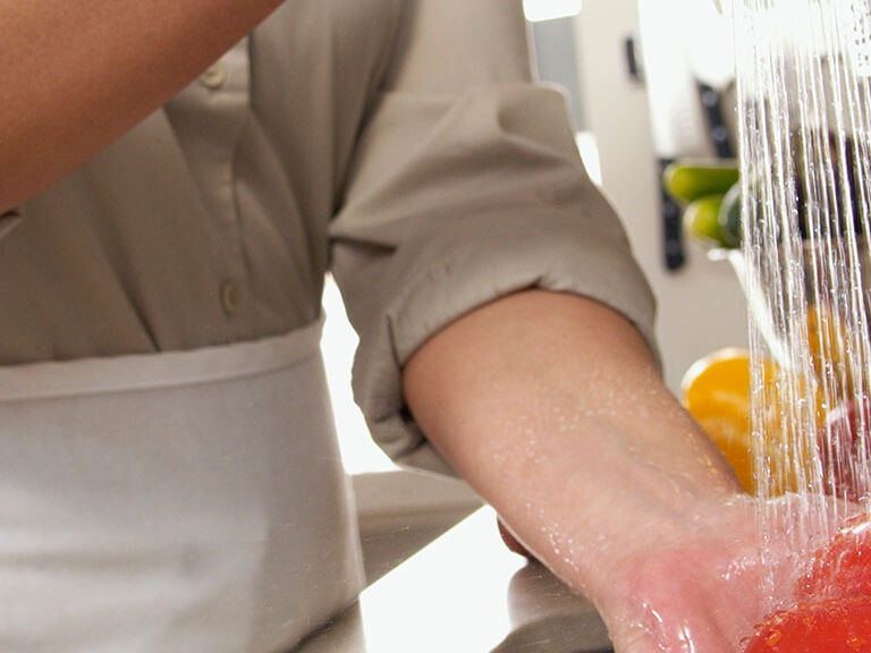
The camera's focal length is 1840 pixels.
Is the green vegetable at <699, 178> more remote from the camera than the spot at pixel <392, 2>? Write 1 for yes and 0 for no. 1
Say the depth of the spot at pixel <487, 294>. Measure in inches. The camera is 43.8 inches from the spot at pixel <487, 294>.
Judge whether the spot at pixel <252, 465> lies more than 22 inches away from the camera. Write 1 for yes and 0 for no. 1
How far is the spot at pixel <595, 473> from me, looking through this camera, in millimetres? About 1029 millimetres from the camera.
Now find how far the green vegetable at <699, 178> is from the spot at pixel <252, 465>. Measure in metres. ~0.963 metres
